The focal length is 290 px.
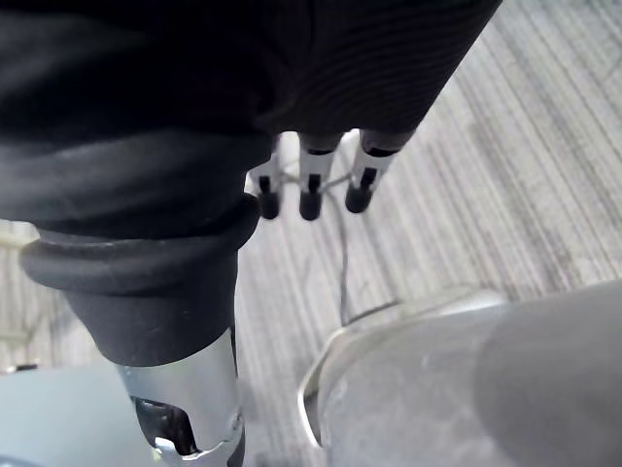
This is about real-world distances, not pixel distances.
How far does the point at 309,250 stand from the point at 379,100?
448mm

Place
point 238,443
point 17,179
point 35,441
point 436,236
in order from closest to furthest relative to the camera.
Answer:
point 17,179
point 238,443
point 35,441
point 436,236

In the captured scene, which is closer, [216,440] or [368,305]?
[216,440]

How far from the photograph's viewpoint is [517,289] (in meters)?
0.39

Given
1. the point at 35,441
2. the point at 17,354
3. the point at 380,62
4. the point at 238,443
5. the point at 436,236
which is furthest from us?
the point at 17,354

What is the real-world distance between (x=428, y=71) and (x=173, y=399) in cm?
9.5

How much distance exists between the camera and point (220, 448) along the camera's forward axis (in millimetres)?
78

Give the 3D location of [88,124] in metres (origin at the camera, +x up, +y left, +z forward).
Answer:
(0.016, 0.028, 0.038)

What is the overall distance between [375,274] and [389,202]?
0.391ft

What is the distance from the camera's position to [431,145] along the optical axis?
0.47 metres

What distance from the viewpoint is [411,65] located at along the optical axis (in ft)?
0.22

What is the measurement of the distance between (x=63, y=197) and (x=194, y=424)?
0.187 feet

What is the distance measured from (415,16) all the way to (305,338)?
48.7 centimetres

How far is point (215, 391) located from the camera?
70 millimetres

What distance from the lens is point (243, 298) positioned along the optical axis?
0.56 m

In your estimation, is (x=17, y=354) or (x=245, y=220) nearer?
(x=245, y=220)

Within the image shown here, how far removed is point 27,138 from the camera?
0.125 feet

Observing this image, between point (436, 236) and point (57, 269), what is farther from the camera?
point (436, 236)

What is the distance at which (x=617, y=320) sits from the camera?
0.509 feet

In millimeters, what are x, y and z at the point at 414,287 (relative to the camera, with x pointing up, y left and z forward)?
(-62, -168, 440)

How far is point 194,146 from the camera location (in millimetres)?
45

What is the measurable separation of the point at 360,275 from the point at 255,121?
44.3 centimetres

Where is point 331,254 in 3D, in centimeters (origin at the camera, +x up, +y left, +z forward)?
(-1.5, -5.1, 50.3)
